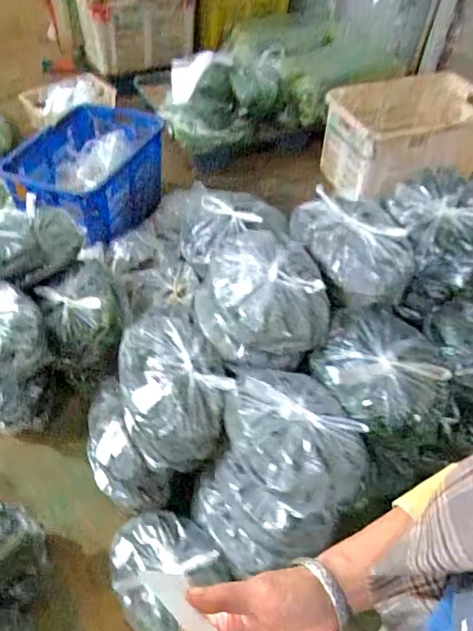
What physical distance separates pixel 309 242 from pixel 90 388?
0.74m

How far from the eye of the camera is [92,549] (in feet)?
4.00

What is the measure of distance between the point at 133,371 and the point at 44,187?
0.97 m

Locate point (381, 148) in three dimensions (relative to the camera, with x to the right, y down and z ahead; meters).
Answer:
(0.546, -0.625, 2.108)

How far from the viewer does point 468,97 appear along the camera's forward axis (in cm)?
246.1

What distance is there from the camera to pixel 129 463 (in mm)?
1190

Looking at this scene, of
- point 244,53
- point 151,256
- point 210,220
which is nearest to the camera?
point 210,220

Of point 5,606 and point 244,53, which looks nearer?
point 5,606

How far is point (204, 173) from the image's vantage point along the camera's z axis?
2.43 metres

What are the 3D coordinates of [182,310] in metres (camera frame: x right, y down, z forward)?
(-0.190, -0.009, 1.664)

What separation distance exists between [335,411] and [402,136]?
144.2 centimetres

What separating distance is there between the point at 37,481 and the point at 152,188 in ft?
4.34

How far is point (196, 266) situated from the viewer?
5.559 feet

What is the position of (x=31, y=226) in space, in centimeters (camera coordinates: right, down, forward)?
(-58.7, -24.8, 136.2)

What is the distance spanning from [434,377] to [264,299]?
1.349ft

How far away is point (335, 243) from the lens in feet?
4.12

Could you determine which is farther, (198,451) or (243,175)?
(243,175)

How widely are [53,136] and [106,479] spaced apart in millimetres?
1376

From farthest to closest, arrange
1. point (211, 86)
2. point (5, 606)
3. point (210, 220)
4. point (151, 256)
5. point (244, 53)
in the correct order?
1. point (244, 53)
2. point (211, 86)
3. point (151, 256)
4. point (210, 220)
5. point (5, 606)

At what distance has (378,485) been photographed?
1.15 metres

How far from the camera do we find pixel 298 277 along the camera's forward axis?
118.1cm

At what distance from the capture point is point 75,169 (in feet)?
6.63

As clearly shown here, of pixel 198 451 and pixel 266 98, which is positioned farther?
pixel 266 98
